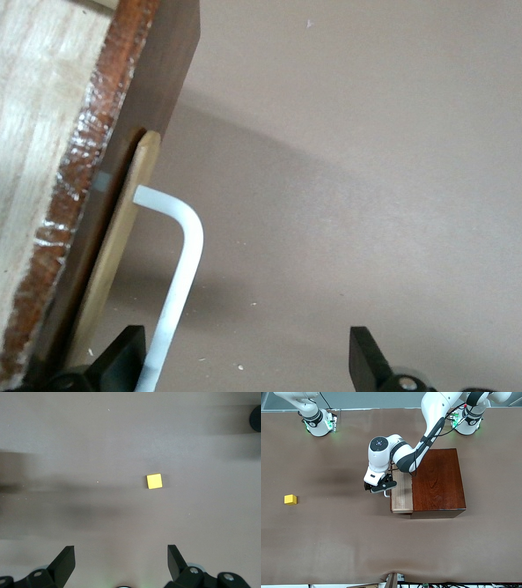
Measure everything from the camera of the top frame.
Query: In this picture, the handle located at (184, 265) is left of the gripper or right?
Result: Going by the photo, left.
